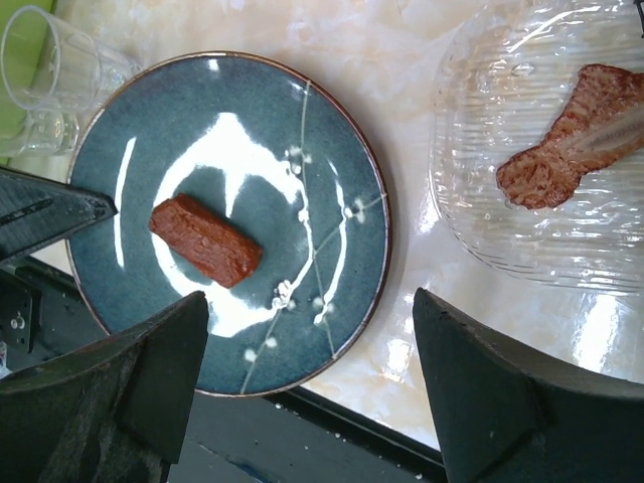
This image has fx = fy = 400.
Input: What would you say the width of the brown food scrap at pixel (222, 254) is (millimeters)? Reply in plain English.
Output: About 34mm across.
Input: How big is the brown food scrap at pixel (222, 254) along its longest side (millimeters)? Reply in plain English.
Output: I'd guess 76mm.
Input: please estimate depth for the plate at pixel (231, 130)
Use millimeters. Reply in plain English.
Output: Approximately 252mm.
